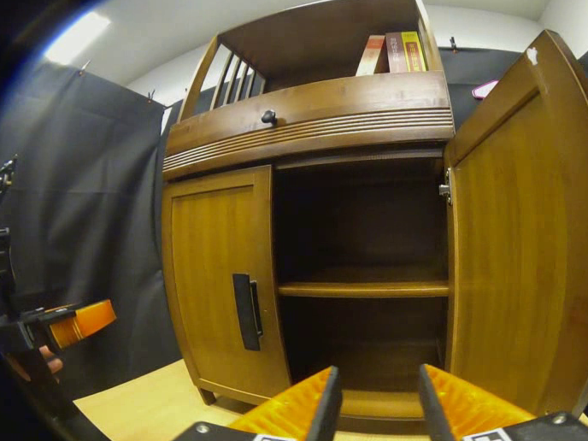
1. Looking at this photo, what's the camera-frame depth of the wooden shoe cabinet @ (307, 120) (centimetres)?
39.8 cm or so.
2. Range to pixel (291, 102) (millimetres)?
It's about 414 mm away.
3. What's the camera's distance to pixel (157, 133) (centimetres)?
Approximately 126.9 cm.
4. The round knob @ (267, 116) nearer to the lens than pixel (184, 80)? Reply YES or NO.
YES
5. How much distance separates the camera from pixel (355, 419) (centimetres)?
Pixel (355, 419) sits about 42.2 cm away.
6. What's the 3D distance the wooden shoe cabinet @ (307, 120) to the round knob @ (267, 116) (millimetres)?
Somewhere around 64 mm.
